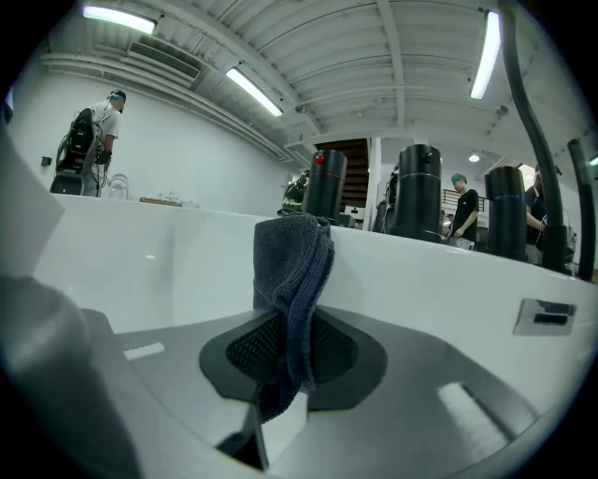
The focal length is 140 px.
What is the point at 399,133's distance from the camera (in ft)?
6.46

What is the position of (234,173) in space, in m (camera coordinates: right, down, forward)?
(-1.468, -1.446, 2.949)

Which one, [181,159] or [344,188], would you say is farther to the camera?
[344,188]

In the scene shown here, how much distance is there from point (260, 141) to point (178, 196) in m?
2.24

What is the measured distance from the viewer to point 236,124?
2.37 metres

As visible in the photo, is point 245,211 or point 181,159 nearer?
point 181,159

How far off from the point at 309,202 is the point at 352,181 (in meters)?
4.25

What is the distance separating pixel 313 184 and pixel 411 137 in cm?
333.0

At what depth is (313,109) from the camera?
2.22 meters

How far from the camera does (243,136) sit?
9.120 feet

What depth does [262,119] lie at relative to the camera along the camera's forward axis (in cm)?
259.8

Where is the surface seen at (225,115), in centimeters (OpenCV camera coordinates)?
(-140.0, -234.7, 207.0)

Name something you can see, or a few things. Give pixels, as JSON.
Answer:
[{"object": "dark blue-grey terry cloth", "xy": [291, 267]}]

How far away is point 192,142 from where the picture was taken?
2039 millimetres

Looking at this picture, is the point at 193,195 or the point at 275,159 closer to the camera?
the point at 193,195

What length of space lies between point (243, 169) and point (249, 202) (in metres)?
0.83

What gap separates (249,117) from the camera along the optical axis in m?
2.53

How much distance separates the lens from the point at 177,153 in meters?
1.88
